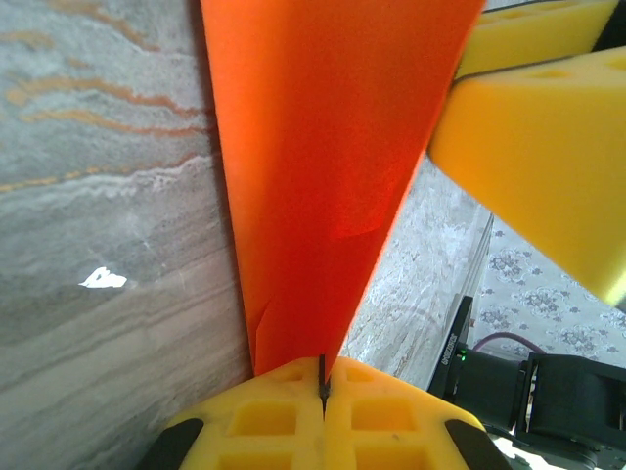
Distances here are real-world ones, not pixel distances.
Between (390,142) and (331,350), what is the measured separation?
1.71 inches

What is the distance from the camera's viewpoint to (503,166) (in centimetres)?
6.2

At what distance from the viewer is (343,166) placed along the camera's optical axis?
6.2 cm

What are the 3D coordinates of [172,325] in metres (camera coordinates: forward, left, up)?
(0.061, 0.023, -0.014)

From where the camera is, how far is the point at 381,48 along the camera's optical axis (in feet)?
0.18

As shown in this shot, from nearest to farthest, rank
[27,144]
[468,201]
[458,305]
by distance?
[27,144]
[468,201]
[458,305]

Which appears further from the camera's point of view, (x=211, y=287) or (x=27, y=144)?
(x=211, y=287)

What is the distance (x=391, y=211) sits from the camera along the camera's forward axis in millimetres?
64

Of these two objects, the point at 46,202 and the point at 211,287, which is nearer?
the point at 46,202

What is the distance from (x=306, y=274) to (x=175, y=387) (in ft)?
0.10

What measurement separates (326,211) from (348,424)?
3.5 cm

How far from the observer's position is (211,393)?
0.07 metres

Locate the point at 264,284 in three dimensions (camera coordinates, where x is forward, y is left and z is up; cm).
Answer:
(7.3, 1.0, -0.9)

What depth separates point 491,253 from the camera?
64.4 centimetres

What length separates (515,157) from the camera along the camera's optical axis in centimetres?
6.1

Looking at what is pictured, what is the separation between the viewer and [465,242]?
0.36 metres

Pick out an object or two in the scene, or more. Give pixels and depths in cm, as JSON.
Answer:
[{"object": "paper", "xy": [323, 146], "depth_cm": 6.1}]
